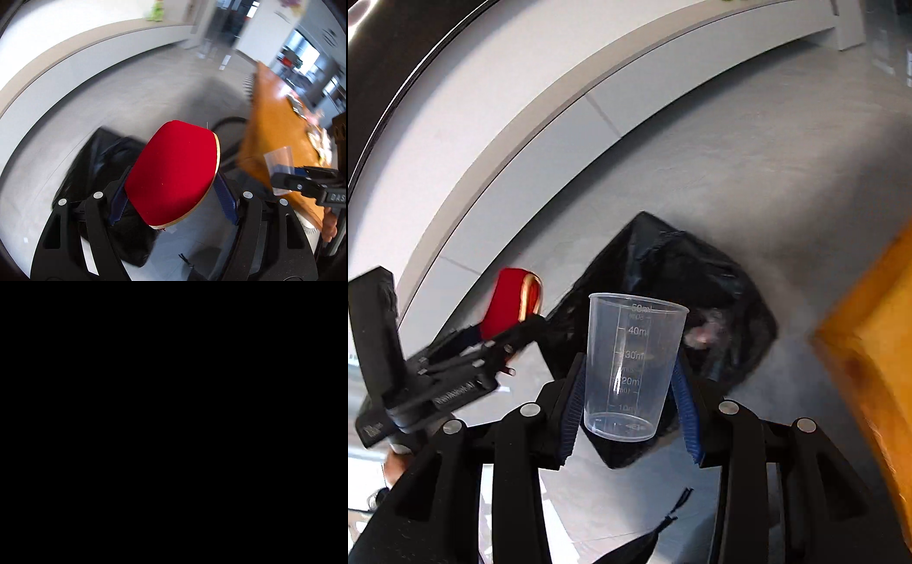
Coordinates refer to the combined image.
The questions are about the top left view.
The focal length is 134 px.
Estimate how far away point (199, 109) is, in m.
0.829
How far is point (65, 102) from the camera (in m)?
0.629
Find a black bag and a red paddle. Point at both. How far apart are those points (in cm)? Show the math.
Black bag: at (101, 164), depth: about 39.2 cm
Red paddle: at (173, 172), depth: about 8.7 cm
Difference across the image: about 24.4 cm
Depth difference = 39.2 - 8.7 = 30.5 cm
Straight-line distance = sqrt(difference across the image^2 + depth difference^2) = sqrt(24.4^2 + 30.5^2) = 39.1 cm
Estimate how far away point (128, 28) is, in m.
0.576
